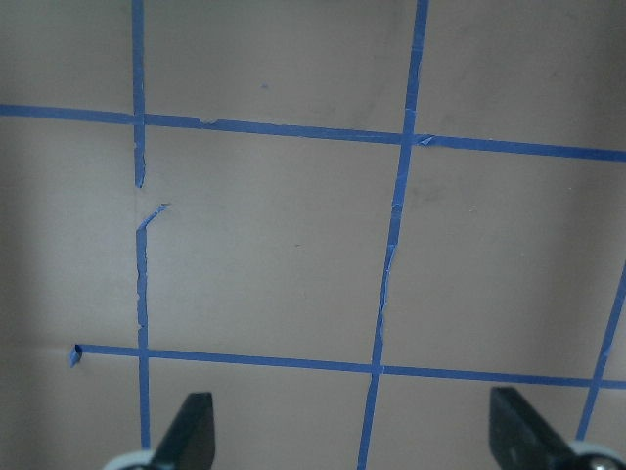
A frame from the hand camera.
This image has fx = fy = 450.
distance from camera to point (204, 378): 18.9 inches
point (209, 455) range from camera: 5.5 inches
point (162, 324)-point (38, 15) closer to camera: point (38, 15)
depth at point (558, 270): 17.6 inches
camera-to-point (118, 399) distance: 19.3 inches
